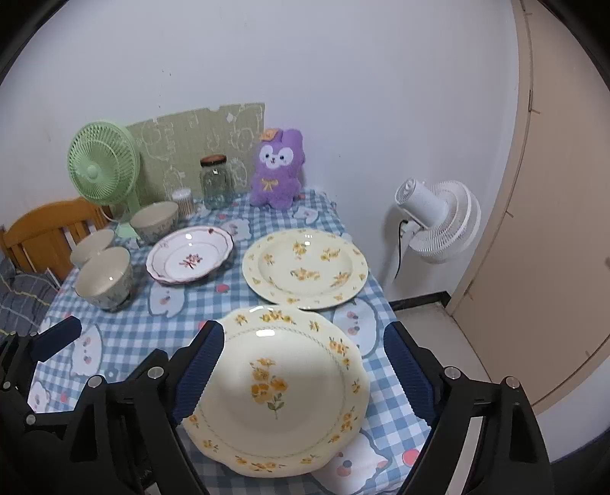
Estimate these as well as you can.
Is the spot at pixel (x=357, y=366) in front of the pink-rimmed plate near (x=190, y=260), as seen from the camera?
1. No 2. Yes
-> 2. Yes
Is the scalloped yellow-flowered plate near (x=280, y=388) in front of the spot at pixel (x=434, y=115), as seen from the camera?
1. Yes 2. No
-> 1. Yes
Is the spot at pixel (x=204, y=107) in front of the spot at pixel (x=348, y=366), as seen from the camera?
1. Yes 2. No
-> 2. No
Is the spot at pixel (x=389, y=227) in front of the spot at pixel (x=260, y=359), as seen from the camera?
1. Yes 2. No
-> 2. No
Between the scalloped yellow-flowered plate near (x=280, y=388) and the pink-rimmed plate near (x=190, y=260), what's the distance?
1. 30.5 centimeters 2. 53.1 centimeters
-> 1. 30.5 centimeters
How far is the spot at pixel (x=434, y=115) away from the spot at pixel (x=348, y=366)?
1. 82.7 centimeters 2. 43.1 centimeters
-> 1. 82.7 centimeters
